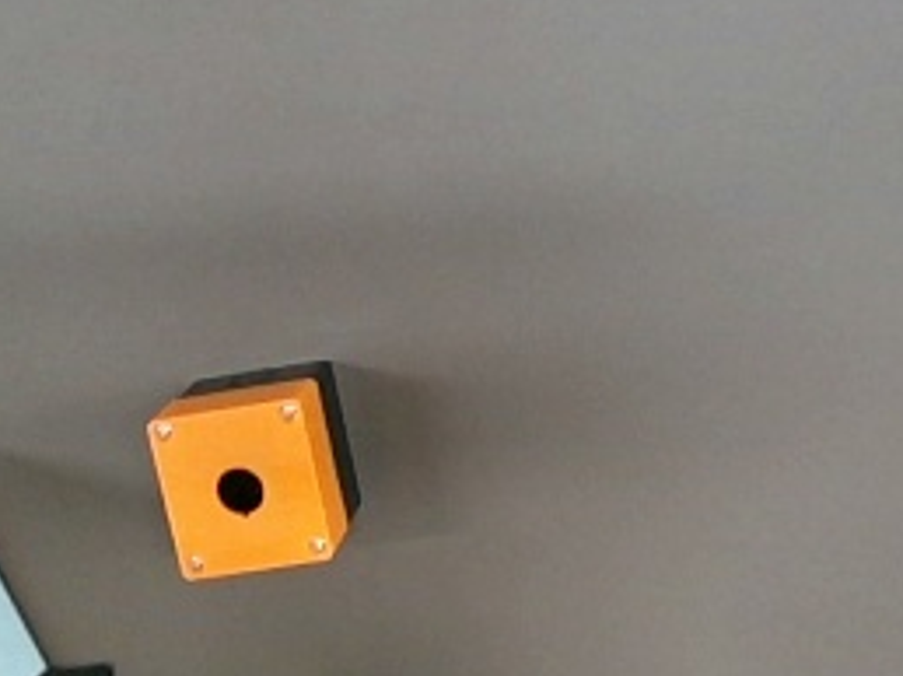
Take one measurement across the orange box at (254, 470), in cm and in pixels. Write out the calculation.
Actual size: about 9.0 cm
Edge pixels: (236, 377), (275, 570)
Size in pixels = sqrt((275 - 236)^2 + (570 - 377)^2) = 197 px
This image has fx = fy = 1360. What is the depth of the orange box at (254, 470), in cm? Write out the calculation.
Depth = focal length * actual size / size in pixels = 1360 * 9.0 / 197 = 62.1 cm
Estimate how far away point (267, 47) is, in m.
0.643
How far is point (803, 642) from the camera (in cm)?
68.1
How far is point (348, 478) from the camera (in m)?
0.661
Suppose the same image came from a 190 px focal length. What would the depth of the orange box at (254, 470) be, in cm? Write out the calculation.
Depth = focal length * actual size / size in pixels = 190 * 9.0 / 197 = 8.7 cm
